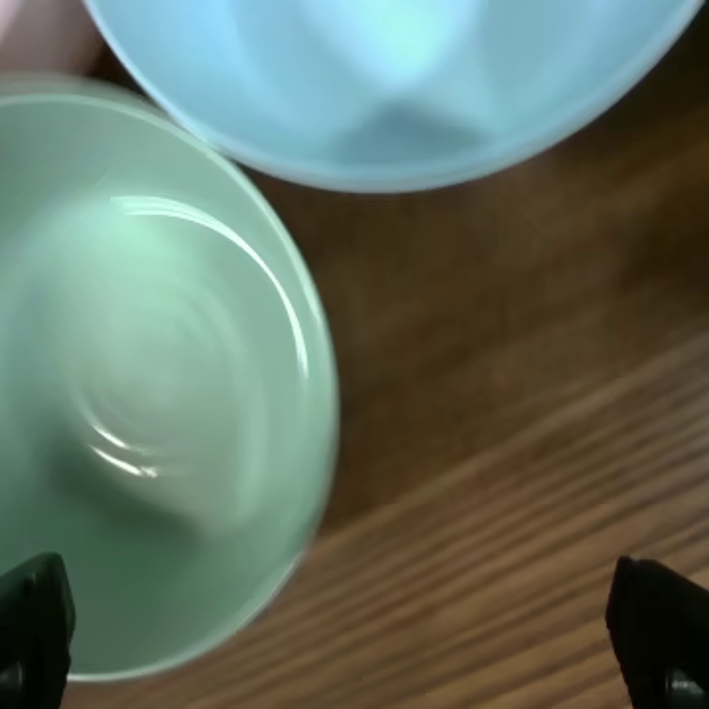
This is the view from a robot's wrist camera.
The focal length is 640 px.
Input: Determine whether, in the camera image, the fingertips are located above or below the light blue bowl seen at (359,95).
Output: below
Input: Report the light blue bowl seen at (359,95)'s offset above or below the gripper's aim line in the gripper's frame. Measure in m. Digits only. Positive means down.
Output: -0.064
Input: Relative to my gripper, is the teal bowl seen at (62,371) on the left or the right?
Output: left
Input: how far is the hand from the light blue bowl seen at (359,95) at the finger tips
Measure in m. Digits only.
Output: 0.115
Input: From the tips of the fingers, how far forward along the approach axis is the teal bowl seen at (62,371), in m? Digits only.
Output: 0.087
